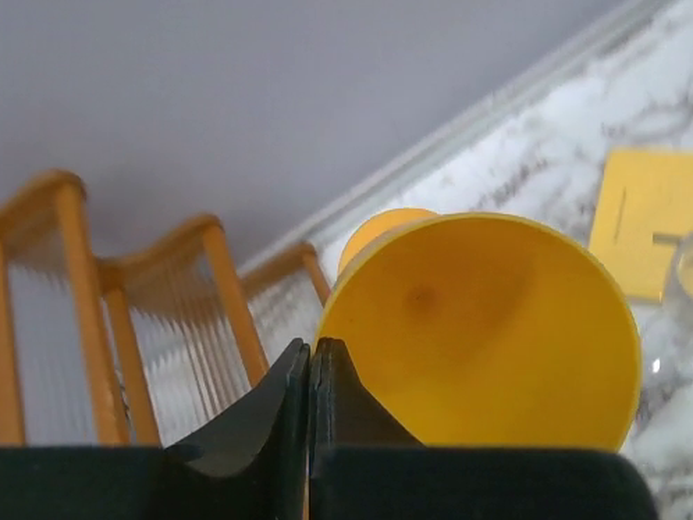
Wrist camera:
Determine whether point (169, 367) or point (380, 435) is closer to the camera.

point (380, 435)

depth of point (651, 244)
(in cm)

roughly 50.2 centimetres

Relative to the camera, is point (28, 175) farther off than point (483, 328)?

yep

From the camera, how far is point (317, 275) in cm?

roughly 62.3 centimetres

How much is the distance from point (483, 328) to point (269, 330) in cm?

roughly 48.5 centimetres

